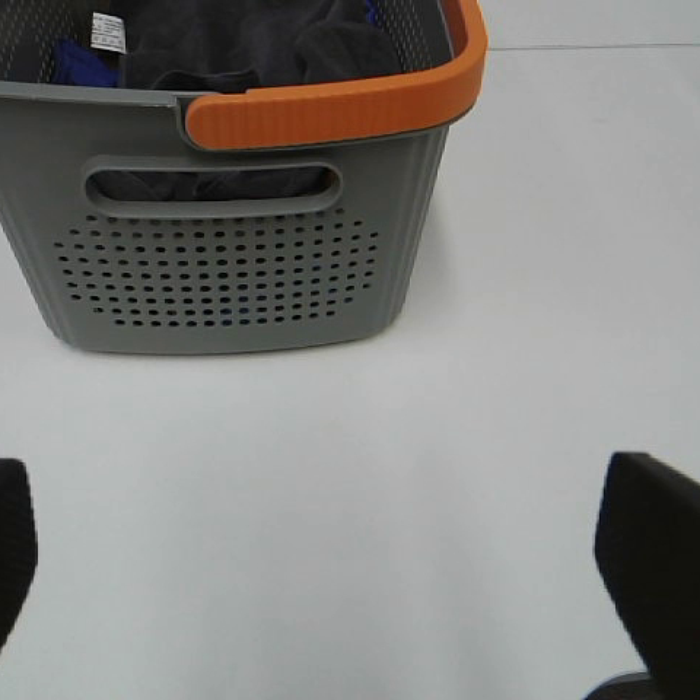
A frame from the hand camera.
Query: How far to go forward till I'm level with the grey perforated basket at (231, 263), in inches? No need to be exact.
Result: 10 inches
Query: gripper has to go left to reach the grey perforated basket at (231, 263)? Return a boolean.
Result: true
